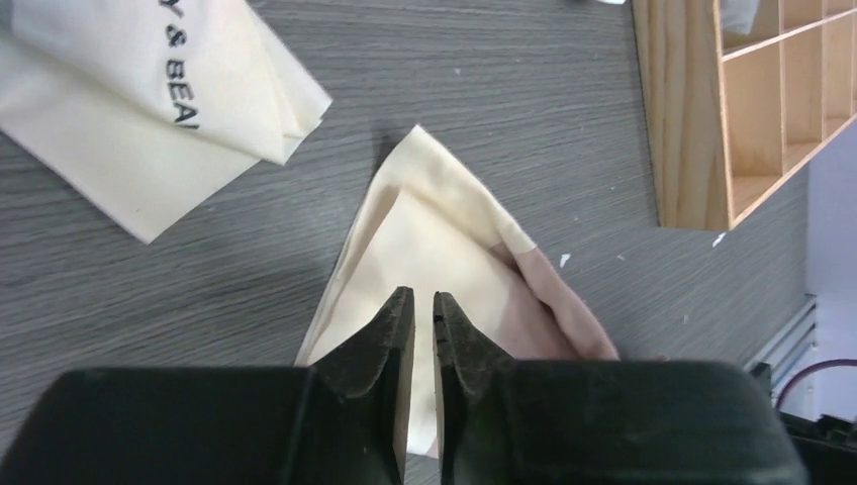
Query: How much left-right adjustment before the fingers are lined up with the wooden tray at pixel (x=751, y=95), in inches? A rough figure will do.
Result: 10in right
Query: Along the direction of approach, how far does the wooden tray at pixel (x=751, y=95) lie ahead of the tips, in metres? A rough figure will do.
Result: 0.24m
